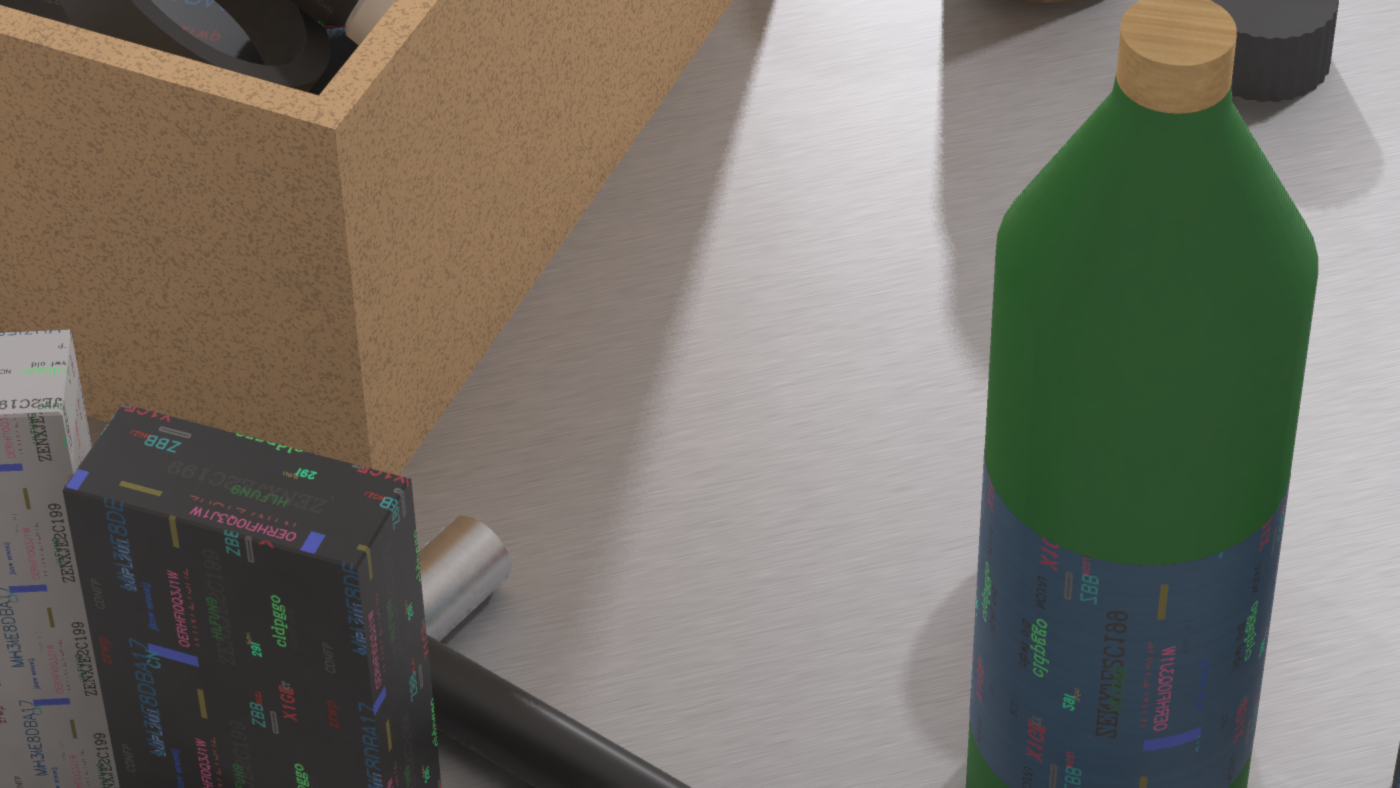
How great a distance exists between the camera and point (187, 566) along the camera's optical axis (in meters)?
1.04

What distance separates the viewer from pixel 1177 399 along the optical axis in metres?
0.99

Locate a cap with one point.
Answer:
(1281, 46)

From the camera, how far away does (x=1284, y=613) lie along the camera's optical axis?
123.0 centimetres

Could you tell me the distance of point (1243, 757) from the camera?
1.12m

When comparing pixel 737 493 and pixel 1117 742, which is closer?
pixel 1117 742

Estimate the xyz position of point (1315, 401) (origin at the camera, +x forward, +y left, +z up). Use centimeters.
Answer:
(130.1, -21.6, -0.3)

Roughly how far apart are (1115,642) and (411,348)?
12.15 inches

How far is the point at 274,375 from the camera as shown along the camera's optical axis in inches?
49.03

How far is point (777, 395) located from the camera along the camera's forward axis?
1307 mm

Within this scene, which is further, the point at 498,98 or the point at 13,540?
the point at 498,98

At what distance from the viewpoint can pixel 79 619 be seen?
1126 mm

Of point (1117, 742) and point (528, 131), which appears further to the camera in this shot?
point (528, 131)

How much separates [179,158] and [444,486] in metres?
0.16

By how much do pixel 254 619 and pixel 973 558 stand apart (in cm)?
30.0

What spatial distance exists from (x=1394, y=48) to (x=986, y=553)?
1.458 feet

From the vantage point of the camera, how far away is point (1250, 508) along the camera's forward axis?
1033mm

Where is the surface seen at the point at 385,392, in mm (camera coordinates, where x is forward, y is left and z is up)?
(1249, 106, 1)
